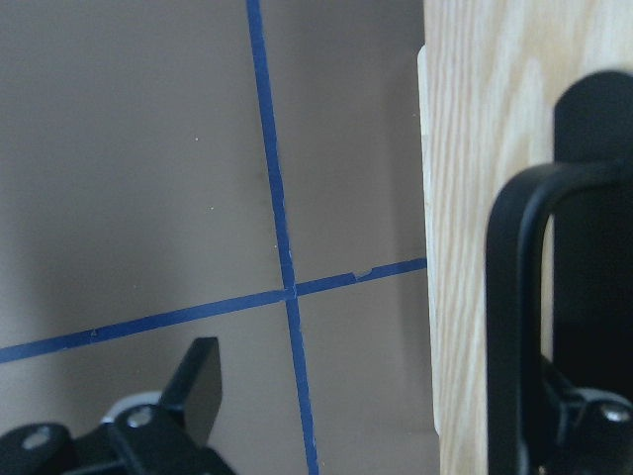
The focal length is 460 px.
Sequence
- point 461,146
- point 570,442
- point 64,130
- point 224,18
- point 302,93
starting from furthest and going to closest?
point 302,93 → point 224,18 → point 64,130 → point 461,146 → point 570,442

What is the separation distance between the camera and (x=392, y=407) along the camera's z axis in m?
0.40

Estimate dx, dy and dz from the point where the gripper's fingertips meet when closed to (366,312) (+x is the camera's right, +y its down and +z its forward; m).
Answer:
(0.023, 0.024, 0.220)

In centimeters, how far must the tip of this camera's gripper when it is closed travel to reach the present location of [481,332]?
5.7

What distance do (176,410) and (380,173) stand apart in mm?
283

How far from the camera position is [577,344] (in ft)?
0.45

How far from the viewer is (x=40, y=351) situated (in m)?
0.30

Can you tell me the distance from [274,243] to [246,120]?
0.09 m

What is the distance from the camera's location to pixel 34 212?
0.29m

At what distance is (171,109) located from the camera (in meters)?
0.31

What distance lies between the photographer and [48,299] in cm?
30.1

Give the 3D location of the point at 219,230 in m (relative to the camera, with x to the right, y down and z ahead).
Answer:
(-0.075, -0.004, 0.331)

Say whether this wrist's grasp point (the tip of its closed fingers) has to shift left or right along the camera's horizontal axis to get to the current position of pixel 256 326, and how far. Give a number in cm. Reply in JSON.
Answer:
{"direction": "left", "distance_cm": 6.3}

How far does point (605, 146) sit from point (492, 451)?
0.288ft

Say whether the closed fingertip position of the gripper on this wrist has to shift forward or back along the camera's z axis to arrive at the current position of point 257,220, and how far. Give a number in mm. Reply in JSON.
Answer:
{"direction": "forward", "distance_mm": 179}

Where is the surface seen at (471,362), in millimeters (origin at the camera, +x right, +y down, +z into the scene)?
(61, 53, 194)

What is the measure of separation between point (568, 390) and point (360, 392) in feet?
0.97

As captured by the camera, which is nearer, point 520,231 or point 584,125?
point 520,231

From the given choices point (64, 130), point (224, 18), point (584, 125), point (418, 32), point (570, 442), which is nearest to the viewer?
point (570, 442)

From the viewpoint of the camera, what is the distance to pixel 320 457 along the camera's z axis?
1.266 ft

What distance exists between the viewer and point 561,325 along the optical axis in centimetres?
14.1

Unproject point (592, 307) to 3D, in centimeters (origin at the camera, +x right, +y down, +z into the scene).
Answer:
(7.8, 2.1, 13.4)

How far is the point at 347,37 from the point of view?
1.115 ft

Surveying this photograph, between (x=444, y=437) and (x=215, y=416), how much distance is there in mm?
137

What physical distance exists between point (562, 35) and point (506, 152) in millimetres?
40

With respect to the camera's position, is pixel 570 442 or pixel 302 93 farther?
pixel 302 93

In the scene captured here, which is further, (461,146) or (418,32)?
(418,32)
